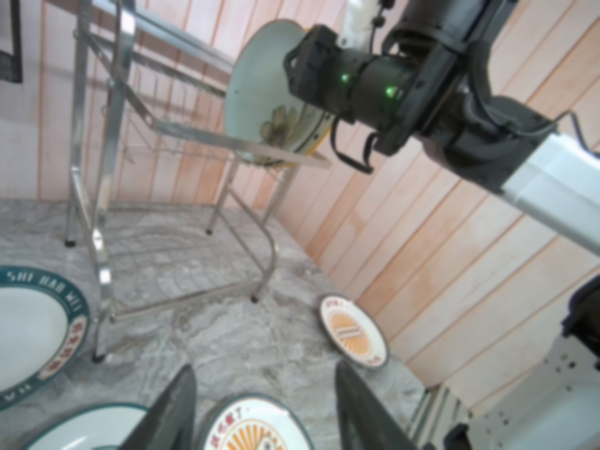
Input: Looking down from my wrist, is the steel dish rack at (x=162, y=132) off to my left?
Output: yes
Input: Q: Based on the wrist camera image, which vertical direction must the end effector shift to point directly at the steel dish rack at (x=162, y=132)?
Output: up
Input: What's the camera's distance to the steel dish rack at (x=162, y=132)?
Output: 216 millimeters
